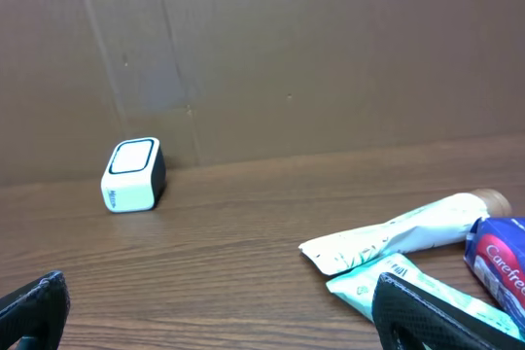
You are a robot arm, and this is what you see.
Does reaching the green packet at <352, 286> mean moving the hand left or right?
right
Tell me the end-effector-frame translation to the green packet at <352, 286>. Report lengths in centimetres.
right by 12.1 cm, down by 14.1 cm, forward by 14.7 cm
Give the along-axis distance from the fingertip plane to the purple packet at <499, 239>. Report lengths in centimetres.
14.2 cm
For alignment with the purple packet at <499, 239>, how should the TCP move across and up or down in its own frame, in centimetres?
right by 23.0 cm, down by 8.5 cm
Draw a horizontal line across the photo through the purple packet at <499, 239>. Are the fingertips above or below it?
below
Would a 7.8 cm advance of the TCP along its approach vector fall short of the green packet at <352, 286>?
yes
